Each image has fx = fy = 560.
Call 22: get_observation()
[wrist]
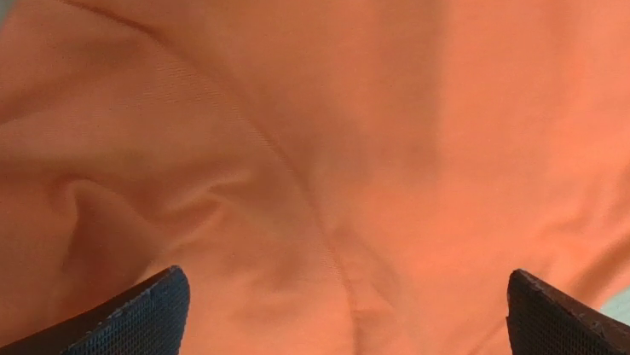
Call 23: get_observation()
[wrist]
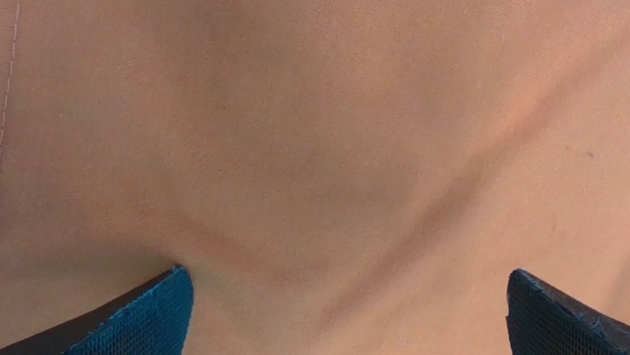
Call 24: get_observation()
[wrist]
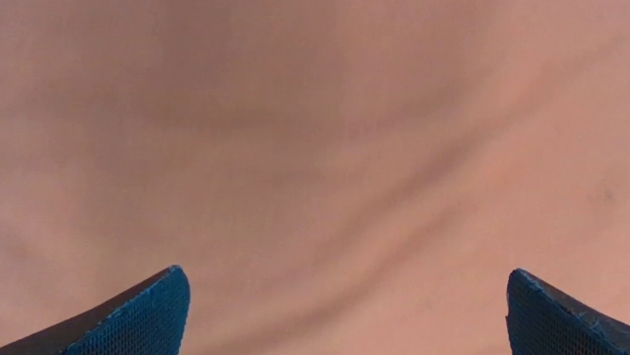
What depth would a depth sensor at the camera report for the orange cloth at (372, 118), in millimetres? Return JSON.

{"estimate_mm": 217}

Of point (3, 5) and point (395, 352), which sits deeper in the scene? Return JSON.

{"estimate": "point (395, 352)"}

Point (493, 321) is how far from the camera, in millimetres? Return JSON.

{"estimate_mm": 266}

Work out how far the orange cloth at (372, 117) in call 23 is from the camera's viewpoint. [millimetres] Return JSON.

{"estimate_mm": 161}

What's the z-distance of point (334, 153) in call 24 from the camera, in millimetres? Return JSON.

{"estimate_mm": 216}

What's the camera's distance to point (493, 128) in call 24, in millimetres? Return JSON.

{"estimate_mm": 234}

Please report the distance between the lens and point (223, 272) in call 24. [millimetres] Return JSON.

{"estimate_mm": 217}

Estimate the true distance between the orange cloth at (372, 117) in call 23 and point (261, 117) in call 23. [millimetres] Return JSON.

{"estimate_mm": 33}

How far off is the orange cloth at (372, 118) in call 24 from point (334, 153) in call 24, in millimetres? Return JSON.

{"estimate_mm": 20}

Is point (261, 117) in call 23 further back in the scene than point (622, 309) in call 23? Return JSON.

{"estimate": false}

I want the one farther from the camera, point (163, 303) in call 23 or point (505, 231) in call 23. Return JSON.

{"estimate": "point (505, 231) in call 23"}

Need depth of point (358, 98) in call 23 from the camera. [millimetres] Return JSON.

{"estimate_mm": 157}

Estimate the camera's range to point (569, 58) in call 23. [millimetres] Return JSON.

{"estimate_mm": 182}

